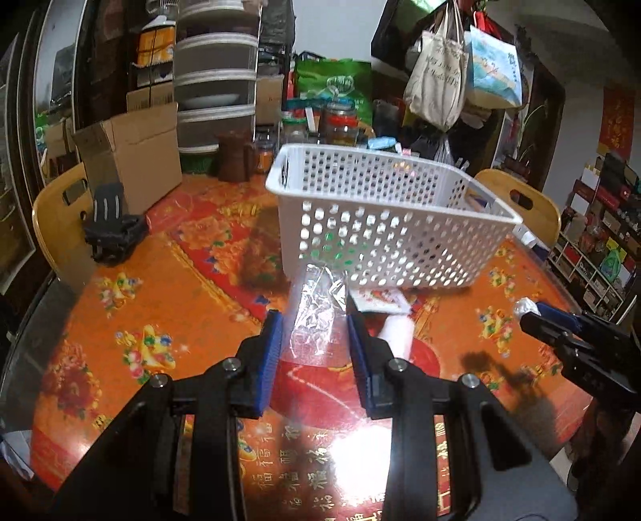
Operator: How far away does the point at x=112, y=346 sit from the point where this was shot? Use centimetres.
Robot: 18.4
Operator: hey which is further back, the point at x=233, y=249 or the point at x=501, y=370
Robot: point at x=233, y=249
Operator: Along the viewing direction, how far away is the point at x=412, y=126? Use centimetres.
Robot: 106.2
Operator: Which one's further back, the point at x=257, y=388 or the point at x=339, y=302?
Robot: point at x=339, y=302
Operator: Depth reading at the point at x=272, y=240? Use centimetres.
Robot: 36.5
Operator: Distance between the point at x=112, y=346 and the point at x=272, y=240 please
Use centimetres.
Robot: 26.6
